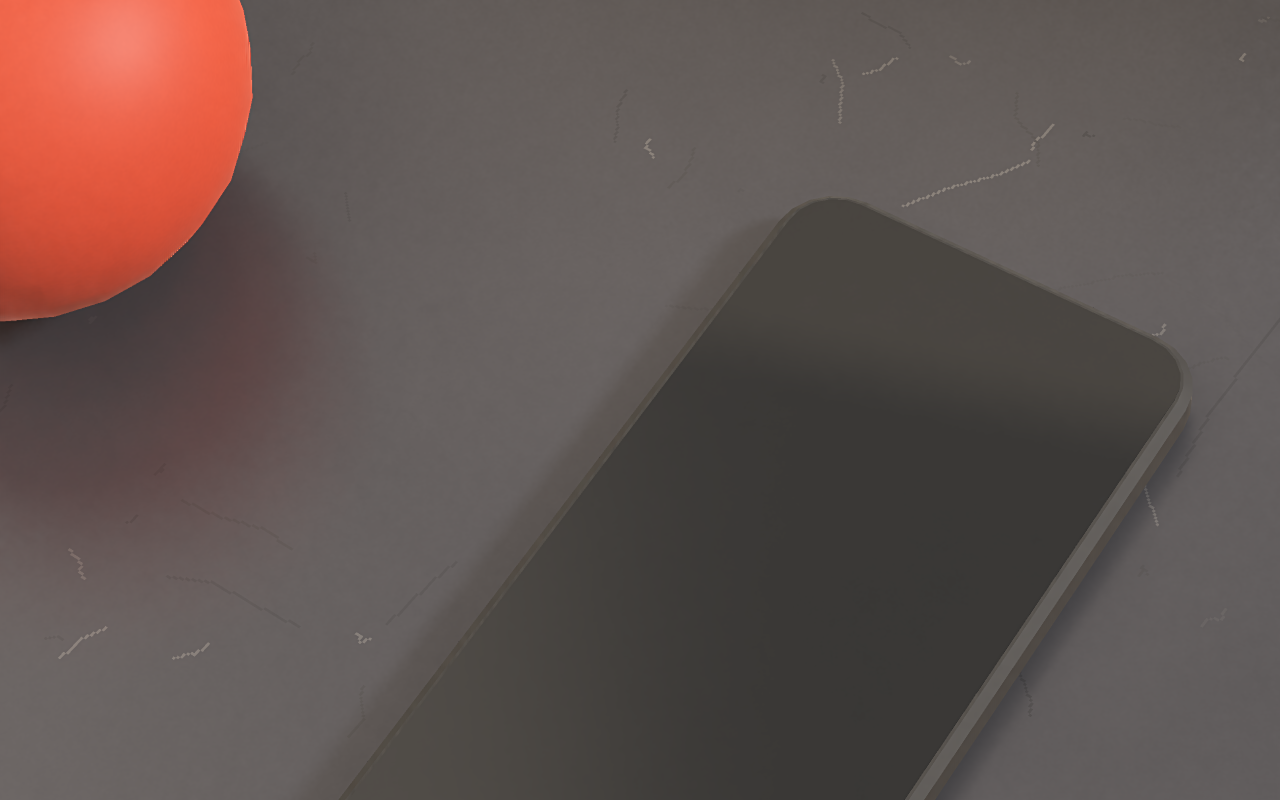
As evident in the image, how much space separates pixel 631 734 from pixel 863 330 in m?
0.08

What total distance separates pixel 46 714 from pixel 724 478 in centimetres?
11.0

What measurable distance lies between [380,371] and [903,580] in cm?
9.5

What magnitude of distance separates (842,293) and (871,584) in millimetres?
55

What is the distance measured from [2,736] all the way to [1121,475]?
17.5 cm

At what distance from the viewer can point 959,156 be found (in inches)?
26.75

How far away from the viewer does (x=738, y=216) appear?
0.67 m

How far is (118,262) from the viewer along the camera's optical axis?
2.090 ft

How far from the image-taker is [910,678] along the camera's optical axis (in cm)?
61.2

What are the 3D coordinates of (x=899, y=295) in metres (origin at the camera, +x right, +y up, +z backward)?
(0.041, 0.017, -0.653)

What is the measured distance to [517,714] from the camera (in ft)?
2.01

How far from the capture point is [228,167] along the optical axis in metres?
0.65

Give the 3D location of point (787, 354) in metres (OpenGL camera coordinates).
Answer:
(0.023, 0.007, -0.647)

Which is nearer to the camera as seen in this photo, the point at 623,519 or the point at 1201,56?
the point at 623,519

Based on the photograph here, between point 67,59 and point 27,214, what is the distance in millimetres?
25

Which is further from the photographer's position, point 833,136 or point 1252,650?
point 833,136

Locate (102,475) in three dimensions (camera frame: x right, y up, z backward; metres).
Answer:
(-0.085, -0.012, -0.650)

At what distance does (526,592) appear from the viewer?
2.047ft

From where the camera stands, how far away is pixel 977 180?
676 mm

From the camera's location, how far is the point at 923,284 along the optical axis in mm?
654
